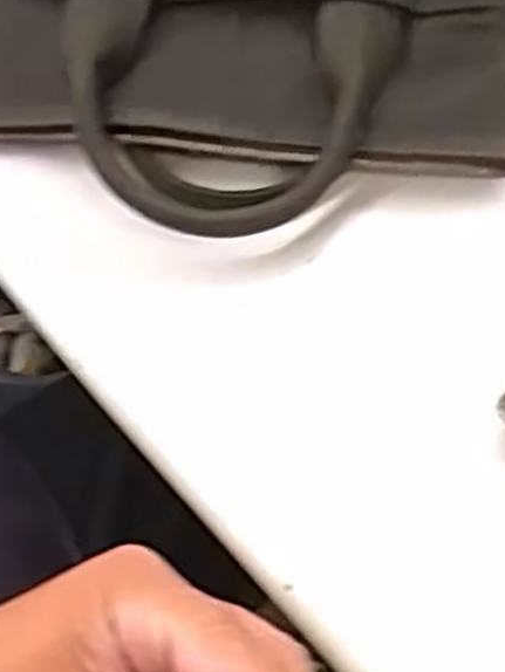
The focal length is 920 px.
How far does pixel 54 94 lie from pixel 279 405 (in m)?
0.153

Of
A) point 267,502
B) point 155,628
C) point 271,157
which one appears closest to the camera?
point 155,628

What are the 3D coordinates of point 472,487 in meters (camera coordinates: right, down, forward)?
(0.078, 0.053, 0.327)

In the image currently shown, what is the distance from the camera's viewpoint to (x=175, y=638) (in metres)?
0.256

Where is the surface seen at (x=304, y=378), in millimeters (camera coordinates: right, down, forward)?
(20, 16, 349)

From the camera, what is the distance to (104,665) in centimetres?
25.4

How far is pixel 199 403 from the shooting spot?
34.3 cm

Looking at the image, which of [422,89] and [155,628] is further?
[422,89]

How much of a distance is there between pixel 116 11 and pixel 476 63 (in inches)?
5.95

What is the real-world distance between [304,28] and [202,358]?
149mm

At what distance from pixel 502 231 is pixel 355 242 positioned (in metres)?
0.061

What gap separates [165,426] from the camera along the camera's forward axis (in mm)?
340

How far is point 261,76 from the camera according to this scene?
0.393 meters

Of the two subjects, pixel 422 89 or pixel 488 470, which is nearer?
pixel 488 470

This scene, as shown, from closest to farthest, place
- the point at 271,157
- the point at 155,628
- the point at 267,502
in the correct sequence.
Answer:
the point at 155,628 → the point at 267,502 → the point at 271,157

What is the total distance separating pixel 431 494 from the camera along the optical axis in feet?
1.079

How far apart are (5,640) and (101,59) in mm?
222

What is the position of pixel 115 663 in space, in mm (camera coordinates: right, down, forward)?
(-36, 87, 256)

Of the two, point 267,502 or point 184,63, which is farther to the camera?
point 184,63

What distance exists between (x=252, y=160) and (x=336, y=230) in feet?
0.147

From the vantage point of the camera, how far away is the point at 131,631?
0.259m

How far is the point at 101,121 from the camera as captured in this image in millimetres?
371

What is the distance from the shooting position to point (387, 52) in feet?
1.246
